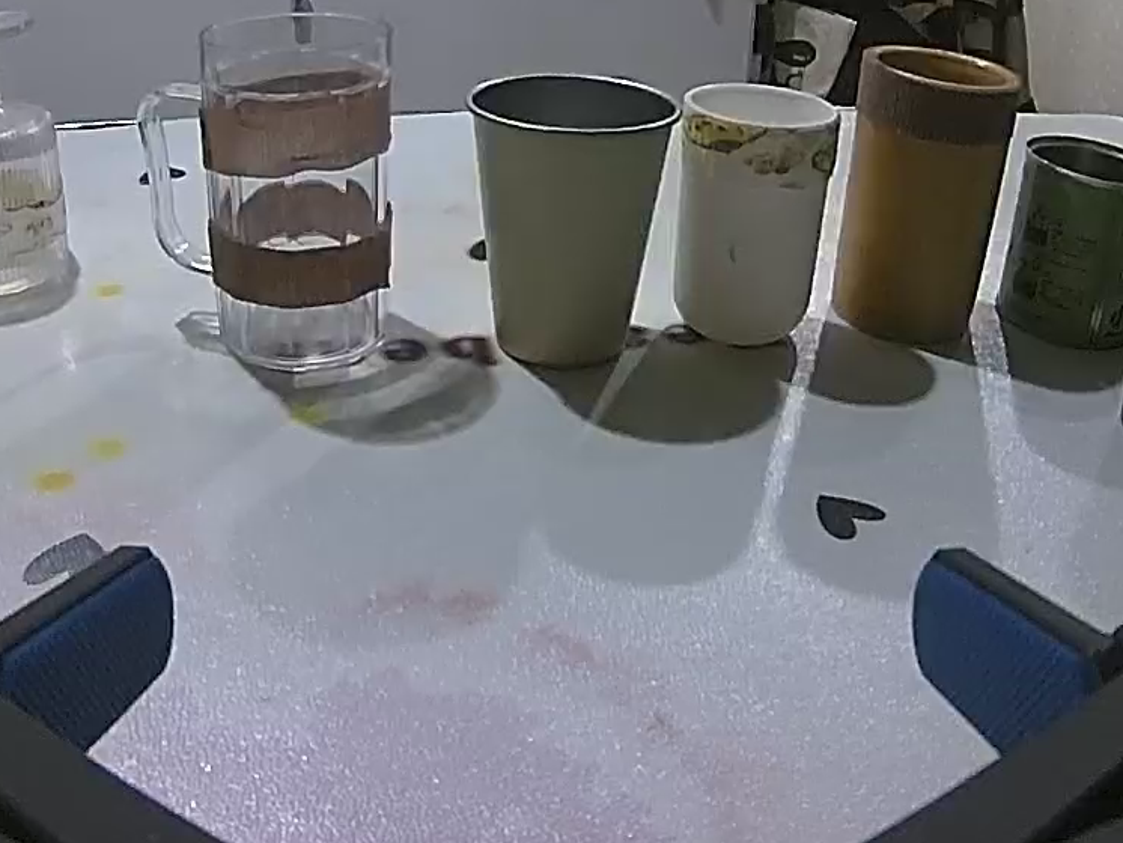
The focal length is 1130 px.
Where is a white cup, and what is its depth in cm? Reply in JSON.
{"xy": [757, 152], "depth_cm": 42.4}
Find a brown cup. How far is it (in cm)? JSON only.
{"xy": [934, 118], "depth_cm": 43.7}
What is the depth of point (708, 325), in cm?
47.0
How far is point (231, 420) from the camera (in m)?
0.40
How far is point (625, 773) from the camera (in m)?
0.26
